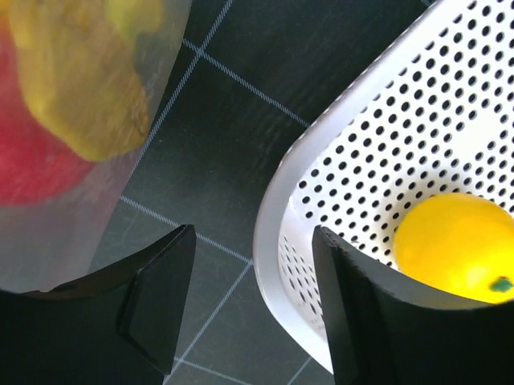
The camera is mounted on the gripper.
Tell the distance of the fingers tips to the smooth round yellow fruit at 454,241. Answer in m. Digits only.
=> 0.133
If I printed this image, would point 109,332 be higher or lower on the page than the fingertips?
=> lower
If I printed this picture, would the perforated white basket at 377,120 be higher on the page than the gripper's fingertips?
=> yes
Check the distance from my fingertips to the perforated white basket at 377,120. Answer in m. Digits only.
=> 0.131
